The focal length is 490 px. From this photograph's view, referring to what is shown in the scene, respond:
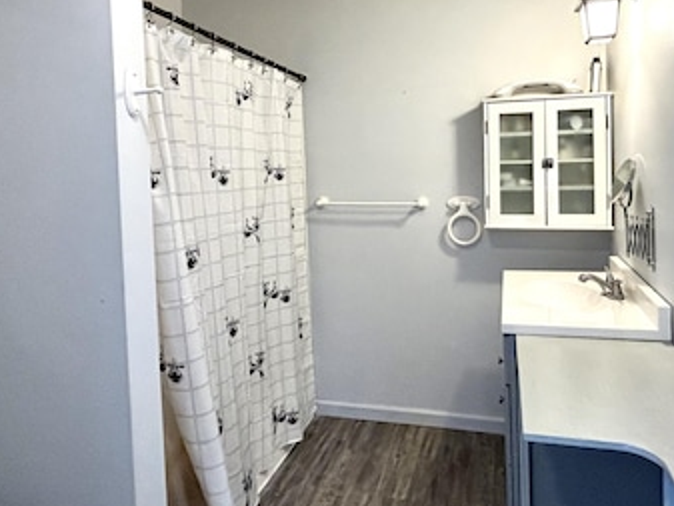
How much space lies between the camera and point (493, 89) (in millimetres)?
2473

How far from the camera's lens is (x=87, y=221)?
130cm

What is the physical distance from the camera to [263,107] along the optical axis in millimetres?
2317

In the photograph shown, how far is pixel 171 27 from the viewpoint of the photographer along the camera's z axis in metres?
1.73

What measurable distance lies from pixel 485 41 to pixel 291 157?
47.1 inches

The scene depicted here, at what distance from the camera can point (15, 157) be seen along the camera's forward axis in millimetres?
1349

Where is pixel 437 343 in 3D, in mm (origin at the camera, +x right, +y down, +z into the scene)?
(552, 464, 2780)

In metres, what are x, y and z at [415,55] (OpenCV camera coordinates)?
(0.43, -1.10, 2.56)

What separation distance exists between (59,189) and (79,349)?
0.42 m

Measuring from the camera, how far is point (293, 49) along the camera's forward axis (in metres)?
2.76

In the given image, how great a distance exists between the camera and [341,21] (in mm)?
2640

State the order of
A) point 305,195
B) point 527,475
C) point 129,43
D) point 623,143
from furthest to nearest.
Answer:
point 305,195
point 623,143
point 527,475
point 129,43

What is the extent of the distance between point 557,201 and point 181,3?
8.04 feet

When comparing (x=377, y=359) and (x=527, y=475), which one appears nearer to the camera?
(x=527, y=475)

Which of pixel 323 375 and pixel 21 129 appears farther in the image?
pixel 323 375

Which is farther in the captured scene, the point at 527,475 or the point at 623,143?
the point at 623,143

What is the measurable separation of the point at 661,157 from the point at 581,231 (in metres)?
0.97

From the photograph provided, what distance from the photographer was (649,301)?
1.67m

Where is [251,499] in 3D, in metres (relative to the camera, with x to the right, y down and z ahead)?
(-0.34, 0.96, 2.17)

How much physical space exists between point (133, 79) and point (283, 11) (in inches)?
69.4

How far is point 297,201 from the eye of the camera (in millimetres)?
2708

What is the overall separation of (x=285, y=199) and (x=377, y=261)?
0.65 metres

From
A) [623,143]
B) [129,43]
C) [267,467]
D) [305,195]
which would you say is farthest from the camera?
[305,195]
